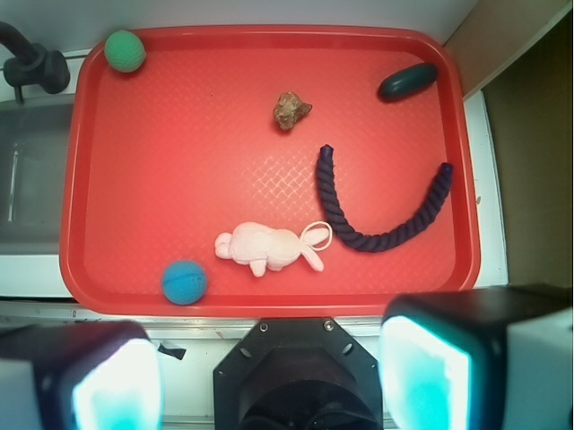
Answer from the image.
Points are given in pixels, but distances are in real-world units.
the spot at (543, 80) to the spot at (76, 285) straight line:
47.3cm.
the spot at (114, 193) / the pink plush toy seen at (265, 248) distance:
16.4cm.
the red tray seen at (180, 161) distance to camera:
29.8cm.
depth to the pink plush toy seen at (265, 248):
26.3cm.
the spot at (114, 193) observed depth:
29.3cm.
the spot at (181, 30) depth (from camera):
30.3cm.
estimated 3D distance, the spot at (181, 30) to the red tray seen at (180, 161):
14.3cm.
